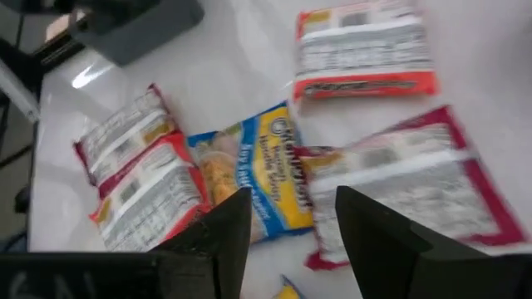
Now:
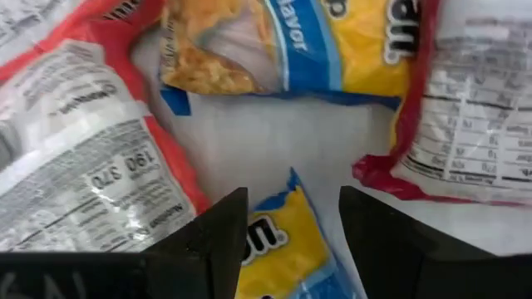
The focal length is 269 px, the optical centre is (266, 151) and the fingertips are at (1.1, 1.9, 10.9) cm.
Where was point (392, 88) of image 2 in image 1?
[308, 223]
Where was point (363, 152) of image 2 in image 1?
[306, 254]
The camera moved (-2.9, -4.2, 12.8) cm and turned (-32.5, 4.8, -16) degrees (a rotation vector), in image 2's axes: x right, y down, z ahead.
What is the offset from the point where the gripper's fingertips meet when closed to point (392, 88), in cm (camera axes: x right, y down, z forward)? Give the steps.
Same point in image 1: (308, 223)
Lens distortion: small
Corrected for the turn = (308, 223) rotated by (32.5, -4.8, 16) degrees = (285, 74)
Parallax in x = 285 - 392 = -107 px
Pixels from centre = 285 - 266 = 19 px
Depth = (focal length * move right - pixels from centre * move ahead) / parallax = (269 * (-2.9) - 19 * 12.8) / (-107) = (-780.1 - 243.2) / (-107) = -1023.3 / (-107) = 9.6 cm
Right of the camera = (x - centre x) * depth / focal length = (392 - 266) * 9.6 / 269 = 4.5 cm
Down from the camera = (y - centre y) * depth / focal length = (88 - 151) * 9.6 / 269 = -2.2 cm
Offset = (right, down, depth) - fingertips = (4.5, -2.2, 9.6) - (1.1, 1.9, 10.9) = (3.4, -4.1, -1.3) cm
Would the fingertips close on that exact spot? no
